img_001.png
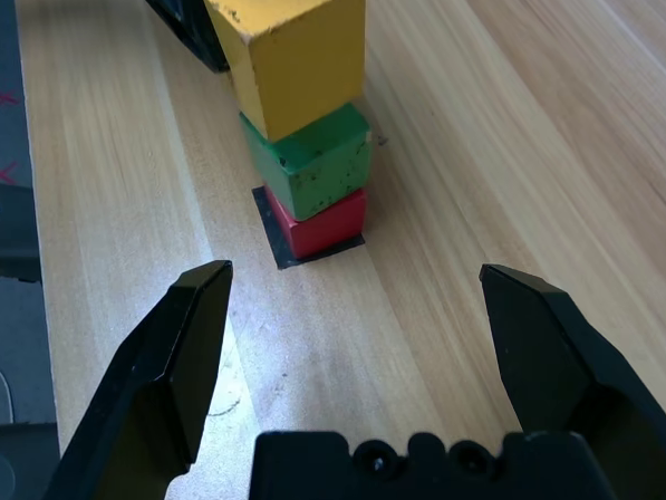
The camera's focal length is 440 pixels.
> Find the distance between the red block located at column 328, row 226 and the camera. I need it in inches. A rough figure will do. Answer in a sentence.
Measured from the camera, the red block located at column 328, row 226 is 9 in away.
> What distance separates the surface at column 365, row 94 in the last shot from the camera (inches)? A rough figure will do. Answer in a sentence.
From the lens, the surface at column 365, row 94 in the last shot is about 11 in away.
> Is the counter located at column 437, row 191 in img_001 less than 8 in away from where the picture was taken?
No
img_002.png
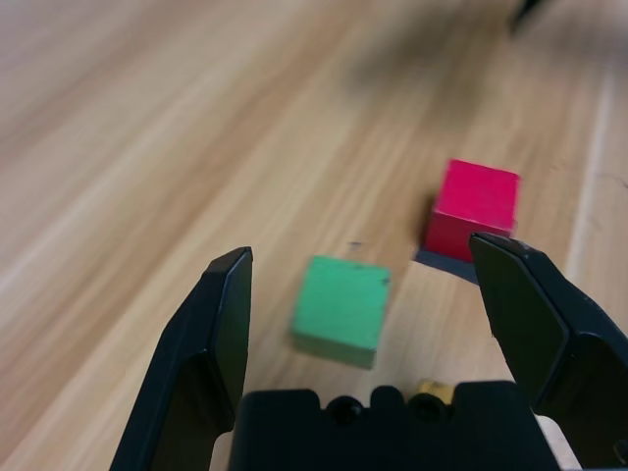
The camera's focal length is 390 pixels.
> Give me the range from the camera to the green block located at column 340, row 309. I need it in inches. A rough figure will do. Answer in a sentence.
The green block located at column 340, row 309 sits 7 in from the camera.
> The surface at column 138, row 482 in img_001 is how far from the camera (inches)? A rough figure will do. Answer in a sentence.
From where the picture was taken, the surface at column 138, row 482 in img_001 is about 3 in away.
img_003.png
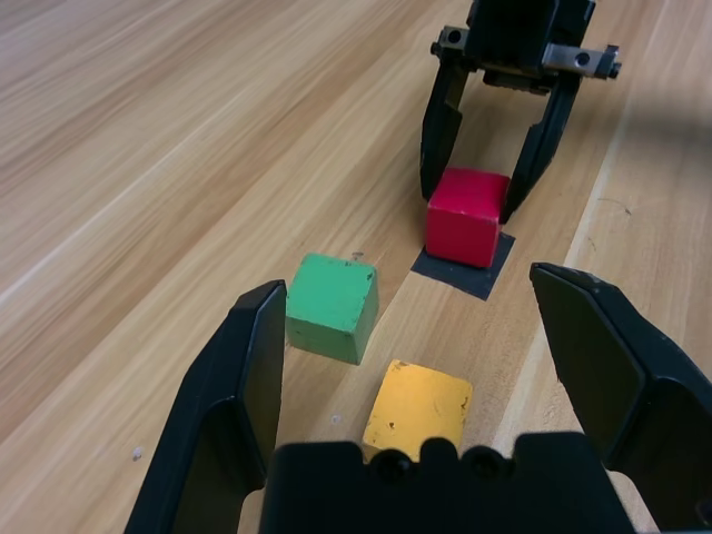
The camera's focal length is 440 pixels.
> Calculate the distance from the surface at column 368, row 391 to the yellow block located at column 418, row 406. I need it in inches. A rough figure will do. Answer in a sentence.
The segment joining the surface at column 368, row 391 and the yellow block located at column 418, row 406 has a length of 2 in.
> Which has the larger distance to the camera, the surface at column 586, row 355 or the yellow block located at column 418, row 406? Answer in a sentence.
Between the surface at column 586, row 355 and the yellow block located at column 418, row 406, the object deeper in the scene is the yellow block located at column 418, row 406.
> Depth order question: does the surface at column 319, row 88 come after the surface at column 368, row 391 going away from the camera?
Yes
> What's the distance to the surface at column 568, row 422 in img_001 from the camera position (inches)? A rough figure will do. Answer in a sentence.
From the lens, the surface at column 568, row 422 in img_001 is about 3 in away.
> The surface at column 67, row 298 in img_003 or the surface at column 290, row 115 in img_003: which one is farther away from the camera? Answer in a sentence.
From the camera's viewpoint, the farther of the surface at column 67, row 298 in img_003 and the surface at column 290, row 115 in img_003 is the surface at column 290, row 115 in img_003.
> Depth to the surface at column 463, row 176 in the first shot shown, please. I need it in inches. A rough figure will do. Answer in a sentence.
Along the camera's viewing axis, the surface at column 463, row 176 in the first shot shown is 10 in out.
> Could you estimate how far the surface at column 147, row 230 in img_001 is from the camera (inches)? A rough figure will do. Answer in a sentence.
Looking through the camera, the surface at column 147, row 230 in img_001 is about 10 in away.
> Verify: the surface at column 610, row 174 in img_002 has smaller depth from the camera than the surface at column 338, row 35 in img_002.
Yes
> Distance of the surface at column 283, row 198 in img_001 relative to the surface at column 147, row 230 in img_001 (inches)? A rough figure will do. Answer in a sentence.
The direct distance between the surface at column 147, row 230 in img_001 and the surface at column 283, row 198 in img_001 works out to 4 in.
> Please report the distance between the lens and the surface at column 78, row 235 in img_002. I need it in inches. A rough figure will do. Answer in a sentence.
The surface at column 78, row 235 in img_002 lies at roughly 10 in from the camera.
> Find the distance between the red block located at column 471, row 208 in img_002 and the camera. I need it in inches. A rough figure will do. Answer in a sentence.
The camera depth at the red block located at column 471, row 208 in img_002 is 8 in.
